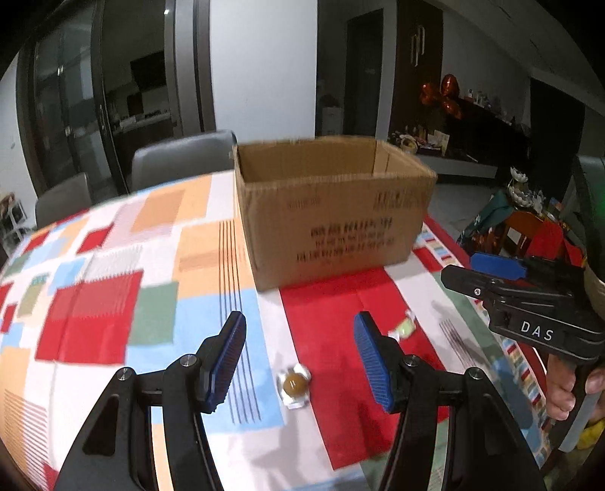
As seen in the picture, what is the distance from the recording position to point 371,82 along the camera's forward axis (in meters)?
2.15

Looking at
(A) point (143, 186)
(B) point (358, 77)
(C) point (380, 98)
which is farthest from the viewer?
(B) point (358, 77)

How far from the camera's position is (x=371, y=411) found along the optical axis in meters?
0.18

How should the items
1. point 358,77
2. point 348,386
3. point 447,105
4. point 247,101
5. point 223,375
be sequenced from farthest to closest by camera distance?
point 358,77 > point 447,105 > point 247,101 > point 348,386 > point 223,375

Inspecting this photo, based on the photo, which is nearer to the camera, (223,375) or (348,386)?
(223,375)

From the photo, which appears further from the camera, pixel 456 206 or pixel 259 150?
pixel 456 206

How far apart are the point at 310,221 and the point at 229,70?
125.3 centimetres

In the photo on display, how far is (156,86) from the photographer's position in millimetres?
2218

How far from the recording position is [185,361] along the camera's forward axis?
7.5cm

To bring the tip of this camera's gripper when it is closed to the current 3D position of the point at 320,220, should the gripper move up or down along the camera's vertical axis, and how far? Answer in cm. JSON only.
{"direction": "up", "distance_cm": 7.2}

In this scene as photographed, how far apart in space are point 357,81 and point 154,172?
308.0 centimetres

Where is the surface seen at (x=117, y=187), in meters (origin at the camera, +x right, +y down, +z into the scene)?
(-1.277, -0.489, 1.204)

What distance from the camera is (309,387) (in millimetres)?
207

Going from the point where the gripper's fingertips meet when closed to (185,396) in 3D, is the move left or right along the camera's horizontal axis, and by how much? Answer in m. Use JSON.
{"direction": "left", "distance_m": 0.037}

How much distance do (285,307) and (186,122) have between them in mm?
1492

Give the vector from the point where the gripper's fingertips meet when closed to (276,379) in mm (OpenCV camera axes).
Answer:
(-23, 91, 83)

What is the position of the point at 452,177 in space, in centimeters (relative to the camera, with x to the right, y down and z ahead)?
(197.6, -102.6, 241.5)

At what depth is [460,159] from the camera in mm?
2108

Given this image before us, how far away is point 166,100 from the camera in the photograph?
2.40 meters

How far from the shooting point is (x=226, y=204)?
18.59 inches

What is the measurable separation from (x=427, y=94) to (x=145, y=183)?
2635mm

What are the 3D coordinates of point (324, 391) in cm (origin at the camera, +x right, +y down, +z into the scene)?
(2.5, 13.5, 20.4)

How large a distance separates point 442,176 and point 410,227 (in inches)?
109.69

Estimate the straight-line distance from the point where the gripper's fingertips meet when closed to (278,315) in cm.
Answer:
15.0

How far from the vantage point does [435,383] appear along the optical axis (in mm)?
64

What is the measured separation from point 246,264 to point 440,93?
2.83 metres

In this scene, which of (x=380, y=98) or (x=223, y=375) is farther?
(x=380, y=98)
